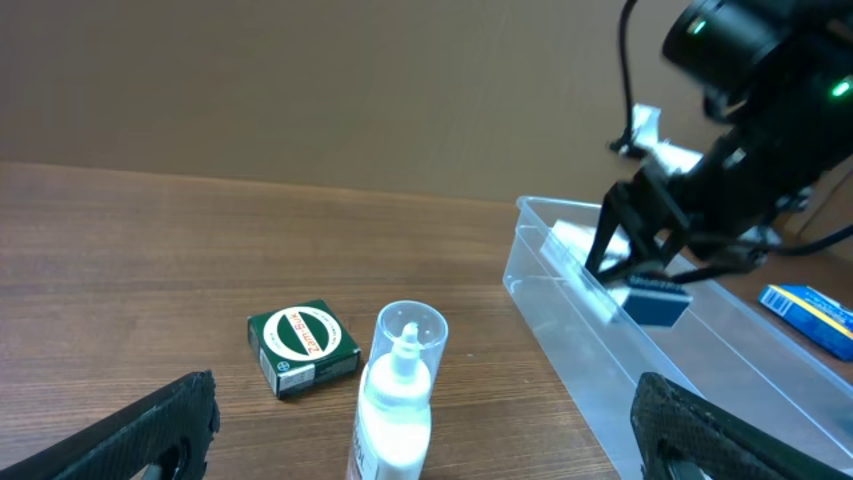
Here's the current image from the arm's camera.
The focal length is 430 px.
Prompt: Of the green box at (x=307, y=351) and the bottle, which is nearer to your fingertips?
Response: the bottle

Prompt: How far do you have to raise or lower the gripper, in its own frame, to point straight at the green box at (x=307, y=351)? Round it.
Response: down by 13 cm

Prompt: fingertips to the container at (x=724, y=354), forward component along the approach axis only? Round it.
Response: around 21 cm

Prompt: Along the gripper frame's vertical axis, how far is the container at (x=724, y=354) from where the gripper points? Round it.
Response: down by 17 cm

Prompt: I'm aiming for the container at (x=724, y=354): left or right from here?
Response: right

